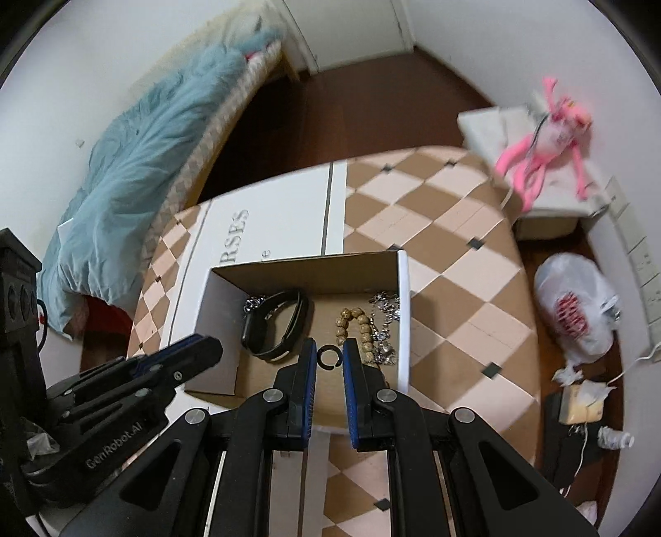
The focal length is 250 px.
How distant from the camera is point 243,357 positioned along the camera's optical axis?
25.4 cm

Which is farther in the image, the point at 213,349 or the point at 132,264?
the point at 132,264

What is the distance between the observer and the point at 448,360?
189 millimetres

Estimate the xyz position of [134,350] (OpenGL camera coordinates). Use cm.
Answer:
(-33.2, -11.8, -33.2)

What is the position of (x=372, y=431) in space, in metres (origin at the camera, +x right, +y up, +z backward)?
(0.013, -0.044, -0.064)

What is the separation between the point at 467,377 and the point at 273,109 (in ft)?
6.388

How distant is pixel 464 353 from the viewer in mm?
186

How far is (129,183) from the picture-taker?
0.403 metres

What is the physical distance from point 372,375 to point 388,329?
13.1 centimetres

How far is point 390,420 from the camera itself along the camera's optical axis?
0.223ft

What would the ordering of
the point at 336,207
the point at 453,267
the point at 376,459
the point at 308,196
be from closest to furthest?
the point at 376,459 < the point at 453,267 < the point at 336,207 < the point at 308,196

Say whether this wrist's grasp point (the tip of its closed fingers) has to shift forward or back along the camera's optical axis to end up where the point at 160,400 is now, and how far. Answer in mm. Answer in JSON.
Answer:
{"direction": "back", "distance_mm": 42}

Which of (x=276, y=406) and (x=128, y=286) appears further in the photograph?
(x=128, y=286)

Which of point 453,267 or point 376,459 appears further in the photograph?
point 453,267

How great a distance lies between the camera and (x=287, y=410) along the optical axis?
0.238 ft

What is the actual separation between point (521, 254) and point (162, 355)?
81.4cm

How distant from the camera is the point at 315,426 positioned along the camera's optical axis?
0.139 metres

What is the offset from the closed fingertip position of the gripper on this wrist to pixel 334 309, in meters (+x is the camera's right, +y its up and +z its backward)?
(0.005, 0.010, -0.112)

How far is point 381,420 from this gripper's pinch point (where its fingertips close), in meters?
0.063

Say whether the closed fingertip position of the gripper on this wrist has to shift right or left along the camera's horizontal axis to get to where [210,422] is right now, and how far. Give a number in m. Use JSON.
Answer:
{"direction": "left", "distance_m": 0.037}

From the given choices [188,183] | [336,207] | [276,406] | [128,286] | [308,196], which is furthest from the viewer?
[188,183]

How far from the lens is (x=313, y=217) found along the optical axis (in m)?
0.301

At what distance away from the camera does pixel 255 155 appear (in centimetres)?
126.1

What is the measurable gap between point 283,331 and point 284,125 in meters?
1.471

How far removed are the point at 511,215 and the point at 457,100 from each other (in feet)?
3.777

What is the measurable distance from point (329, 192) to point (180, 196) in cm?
45.7

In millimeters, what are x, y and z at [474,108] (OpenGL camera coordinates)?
(738, 874, -908)
